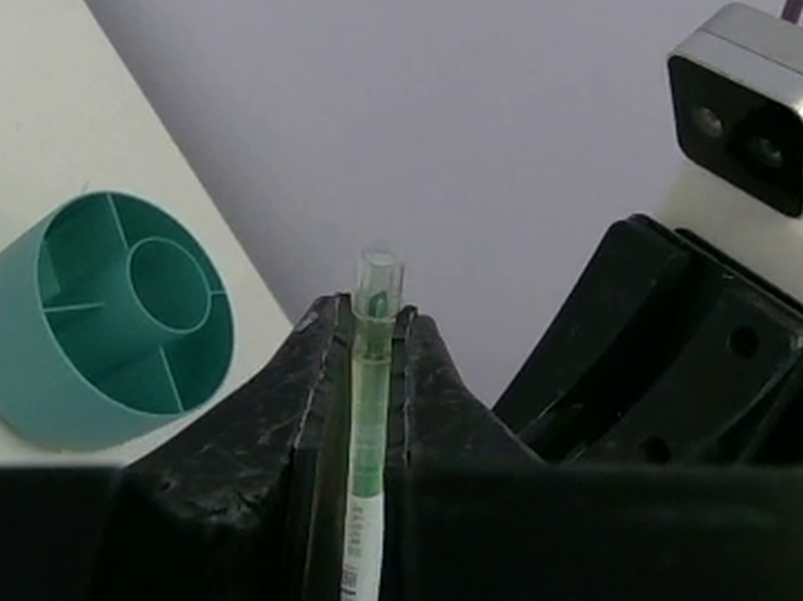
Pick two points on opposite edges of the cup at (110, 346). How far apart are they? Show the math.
Real span ≈ 13.7 cm
Edges: (25, 235), (169, 421)
Apparent span = √((169 - 25)² + (421 - 235)²) = 235 px
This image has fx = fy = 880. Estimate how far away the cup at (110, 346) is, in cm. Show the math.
Distance from the camera = focal length · real span / apparent span = 880 · 13.7 / 235 = 51.3 cm
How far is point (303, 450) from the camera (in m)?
0.08
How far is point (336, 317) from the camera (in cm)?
13.6
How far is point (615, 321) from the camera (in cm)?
21.8
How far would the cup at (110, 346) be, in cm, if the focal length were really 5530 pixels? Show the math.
Distance from the camera = focal length · real span / apparent span = 5530 · 13.7 / 235 = 322.4 cm
